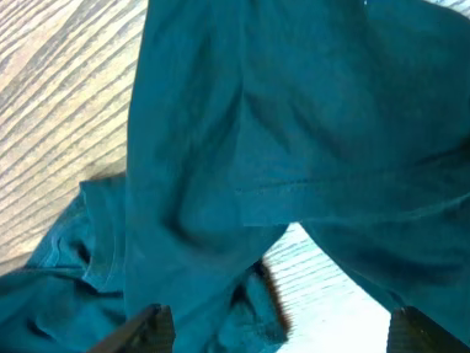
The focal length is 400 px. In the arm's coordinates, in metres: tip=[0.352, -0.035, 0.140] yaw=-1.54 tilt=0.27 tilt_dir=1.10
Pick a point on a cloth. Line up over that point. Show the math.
Cloth: pixel (327, 118)
Spot straight below the gripper: (338, 174)
Error right in the image ≈ -0.008 m
Error up in the image ≈ 0.029 m
Image right, in the arm's axes = (cos(yaw), sin(yaw)) = (cos(-1.54), sin(-1.54)) = (0.031, -1.000)
Image up, in the arm's axes = (-sin(yaw), cos(yaw)) = (1.000, 0.031)
Move = error right · image right + error up · image up = -0.008 · (0.031, -1.000) + 0.029 · (1.000, 0.031) = (0.029, 0.009) m
Goal = tip + move = (0.352, -0.035) + (0.029, 0.009) = (0.381, -0.026) m
Length of the move = √(0.029² + 0.009²) = 0.030 m
Lined up before the move (within 0.02 m)? 0.030 ≥ 0.02, so no
